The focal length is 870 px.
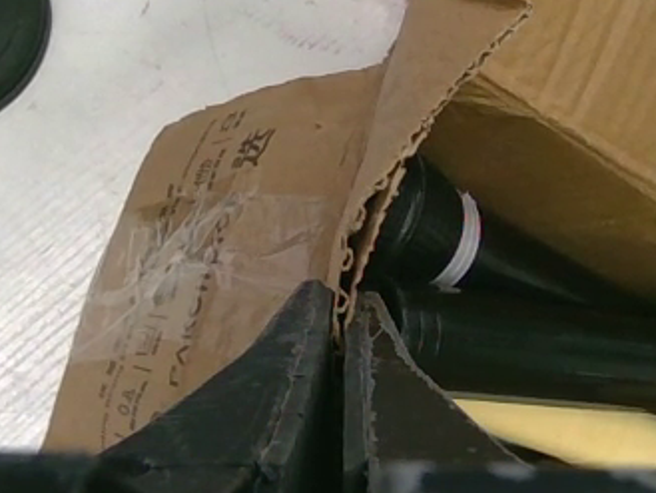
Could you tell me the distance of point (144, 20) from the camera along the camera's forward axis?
0.404 meters

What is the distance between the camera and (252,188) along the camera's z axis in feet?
0.620

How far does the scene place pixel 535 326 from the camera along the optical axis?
0.272 meters

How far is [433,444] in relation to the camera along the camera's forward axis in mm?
81

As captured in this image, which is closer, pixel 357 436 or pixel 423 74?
pixel 357 436

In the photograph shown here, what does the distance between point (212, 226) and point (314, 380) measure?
9.6 centimetres

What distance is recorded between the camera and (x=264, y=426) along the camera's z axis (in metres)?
0.086

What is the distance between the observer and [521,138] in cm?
23.8

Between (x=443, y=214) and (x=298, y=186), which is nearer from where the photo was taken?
(x=298, y=186)

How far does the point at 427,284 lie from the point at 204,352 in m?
0.108

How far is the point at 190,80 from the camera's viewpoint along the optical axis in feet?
1.328

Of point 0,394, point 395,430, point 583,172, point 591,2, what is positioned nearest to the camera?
point 395,430

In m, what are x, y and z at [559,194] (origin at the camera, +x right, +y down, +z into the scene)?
(0.071, -0.016, 0.262)

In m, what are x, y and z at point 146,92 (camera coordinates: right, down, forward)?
(-0.083, -0.071, 0.400)

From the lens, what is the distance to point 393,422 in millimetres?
86

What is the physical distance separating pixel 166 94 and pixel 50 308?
109 millimetres

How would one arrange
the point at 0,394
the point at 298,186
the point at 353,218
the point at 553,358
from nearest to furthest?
the point at 353,218, the point at 298,186, the point at 553,358, the point at 0,394

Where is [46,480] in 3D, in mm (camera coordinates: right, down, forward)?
(-11, 9, 34)

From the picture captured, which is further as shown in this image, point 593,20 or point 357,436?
point 593,20

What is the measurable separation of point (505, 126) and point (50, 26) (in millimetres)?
243

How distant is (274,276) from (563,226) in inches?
5.69

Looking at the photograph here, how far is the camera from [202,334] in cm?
17.6

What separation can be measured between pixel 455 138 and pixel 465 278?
4.8 centimetres
